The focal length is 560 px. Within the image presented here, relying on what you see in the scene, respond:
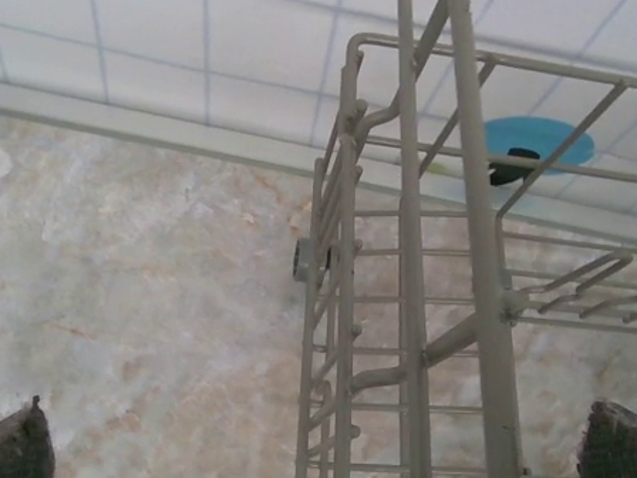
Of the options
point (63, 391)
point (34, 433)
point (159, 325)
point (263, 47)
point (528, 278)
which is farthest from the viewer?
point (528, 278)

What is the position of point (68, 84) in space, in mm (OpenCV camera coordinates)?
(-181, -112, 402)

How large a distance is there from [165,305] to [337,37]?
19.1 centimetres

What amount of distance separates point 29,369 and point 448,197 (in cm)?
29.6

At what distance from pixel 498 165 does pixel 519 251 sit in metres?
0.069

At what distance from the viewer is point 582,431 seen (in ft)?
1.110

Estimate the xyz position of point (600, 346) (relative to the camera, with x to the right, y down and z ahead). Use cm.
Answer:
(18.6, 7.1, 36.7)

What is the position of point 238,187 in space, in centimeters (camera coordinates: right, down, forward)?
(-5.4, -3.5, 37.7)

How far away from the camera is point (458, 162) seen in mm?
423

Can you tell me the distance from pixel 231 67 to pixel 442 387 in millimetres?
245

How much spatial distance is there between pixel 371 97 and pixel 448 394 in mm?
198

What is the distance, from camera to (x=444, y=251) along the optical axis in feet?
1.230

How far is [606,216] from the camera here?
1.382ft

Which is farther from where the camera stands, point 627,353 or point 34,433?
point 627,353

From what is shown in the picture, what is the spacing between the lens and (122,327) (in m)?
0.322

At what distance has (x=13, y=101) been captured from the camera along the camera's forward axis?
0.396 m

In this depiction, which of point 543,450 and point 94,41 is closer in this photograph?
point 543,450

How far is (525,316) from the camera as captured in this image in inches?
14.50

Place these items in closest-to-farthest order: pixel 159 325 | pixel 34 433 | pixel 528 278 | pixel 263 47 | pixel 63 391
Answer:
pixel 34 433 → pixel 63 391 → pixel 159 325 → pixel 263 47 → pixel 528 278

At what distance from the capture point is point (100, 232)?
34.6cm

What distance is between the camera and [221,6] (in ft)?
1.076

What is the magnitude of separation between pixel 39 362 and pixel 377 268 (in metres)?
0.209
